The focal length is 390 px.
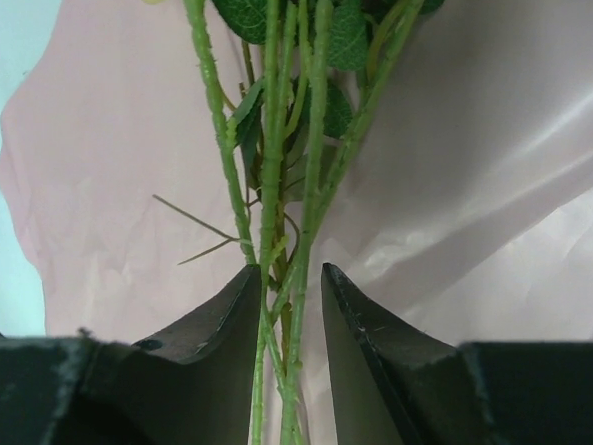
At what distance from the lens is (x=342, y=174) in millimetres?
164

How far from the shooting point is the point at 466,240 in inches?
5.78

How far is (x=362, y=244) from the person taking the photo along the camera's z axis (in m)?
0.170

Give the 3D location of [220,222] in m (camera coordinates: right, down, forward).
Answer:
(-0.042, 0.000, 0.217)

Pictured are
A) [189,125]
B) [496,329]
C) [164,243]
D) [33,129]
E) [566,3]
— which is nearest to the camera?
[566,3]

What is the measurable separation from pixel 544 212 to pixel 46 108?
0.337 m

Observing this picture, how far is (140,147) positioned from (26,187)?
6.33 inches

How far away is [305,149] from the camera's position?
162mm

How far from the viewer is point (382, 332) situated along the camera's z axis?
82mm

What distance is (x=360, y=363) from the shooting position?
0.060 meters

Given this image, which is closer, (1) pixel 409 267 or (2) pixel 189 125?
(1) pixel 409 267

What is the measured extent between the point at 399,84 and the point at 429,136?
2.3 cm

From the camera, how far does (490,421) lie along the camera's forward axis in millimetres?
30

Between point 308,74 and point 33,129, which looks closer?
point 308,74

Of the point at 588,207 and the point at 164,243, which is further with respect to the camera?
the point at 164,243

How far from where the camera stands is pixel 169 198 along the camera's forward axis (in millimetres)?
237

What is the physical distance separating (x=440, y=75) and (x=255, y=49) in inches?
3.47

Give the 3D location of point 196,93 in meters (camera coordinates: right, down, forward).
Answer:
(-0.054, -0.070, 0.212)

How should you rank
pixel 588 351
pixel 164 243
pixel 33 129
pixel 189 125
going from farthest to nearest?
pixel 33 129 → pixel 164 243 → pixel 189 125 → pixel 588 351

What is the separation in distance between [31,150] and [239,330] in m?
0.323

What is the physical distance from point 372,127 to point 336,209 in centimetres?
3.8

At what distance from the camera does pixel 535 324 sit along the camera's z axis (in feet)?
0.454

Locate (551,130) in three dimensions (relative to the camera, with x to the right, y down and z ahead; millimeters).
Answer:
(83, -30, 128)
